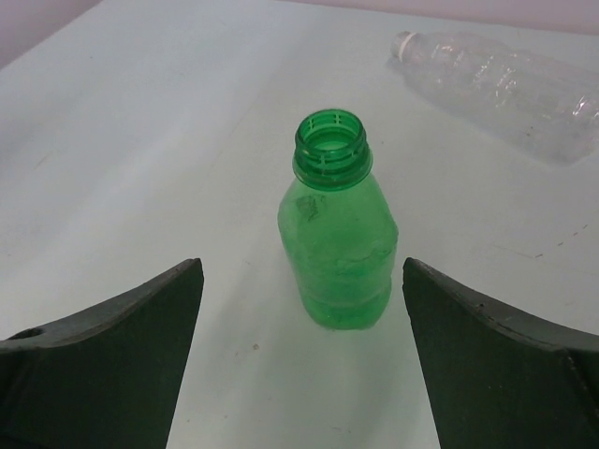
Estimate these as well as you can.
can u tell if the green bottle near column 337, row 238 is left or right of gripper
right
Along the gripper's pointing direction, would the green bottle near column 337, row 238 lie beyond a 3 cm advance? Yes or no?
no
